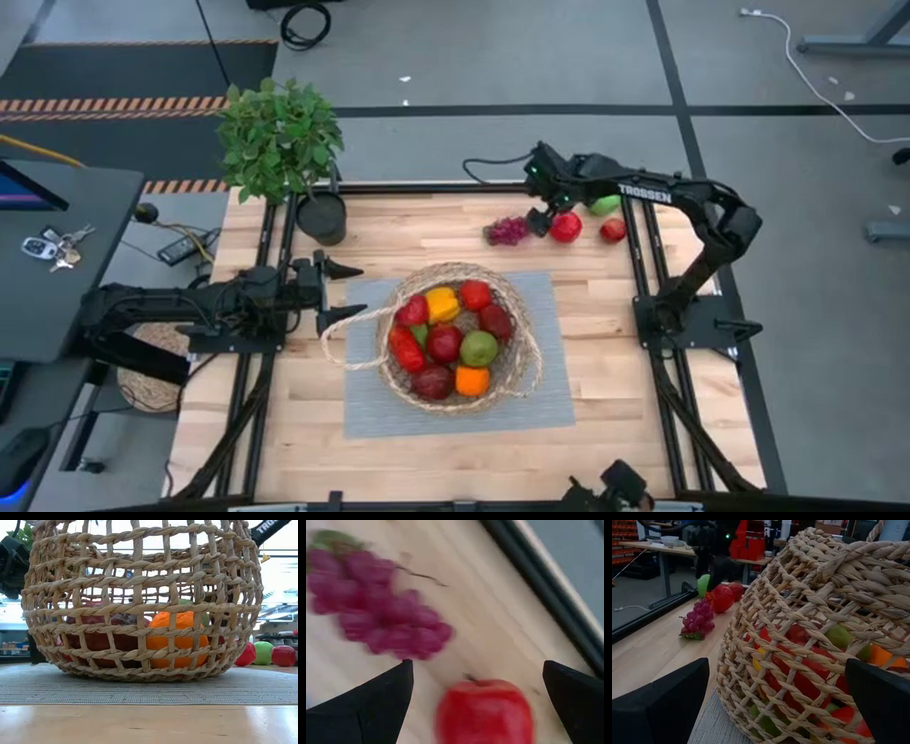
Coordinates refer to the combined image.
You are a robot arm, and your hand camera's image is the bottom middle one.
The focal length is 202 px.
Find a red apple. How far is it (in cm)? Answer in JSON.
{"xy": [484, 711], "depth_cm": 14.1}
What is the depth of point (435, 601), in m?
0.19
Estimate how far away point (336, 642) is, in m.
0.18
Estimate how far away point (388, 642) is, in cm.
13.2
